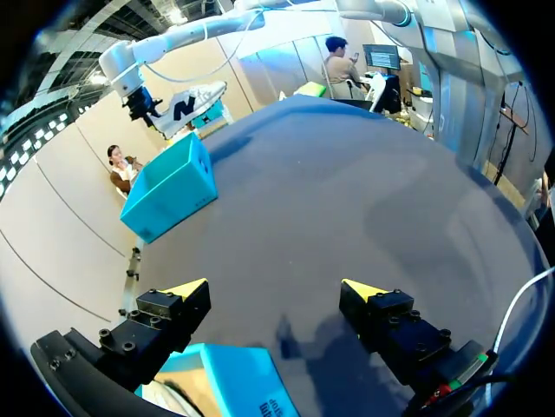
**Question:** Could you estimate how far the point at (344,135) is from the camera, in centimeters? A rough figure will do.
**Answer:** Depth: 51 centimeters.

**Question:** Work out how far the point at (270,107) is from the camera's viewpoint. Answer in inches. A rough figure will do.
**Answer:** I'd estimate 37 inches.

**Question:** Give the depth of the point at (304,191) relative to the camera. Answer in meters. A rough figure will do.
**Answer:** Roughly 0.41 meters.

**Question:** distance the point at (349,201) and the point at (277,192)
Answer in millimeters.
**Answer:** 172 millimeters

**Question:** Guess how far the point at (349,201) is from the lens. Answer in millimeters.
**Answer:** That's 348 millimeters.

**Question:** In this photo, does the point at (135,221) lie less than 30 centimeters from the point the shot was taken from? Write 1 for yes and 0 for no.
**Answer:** 0

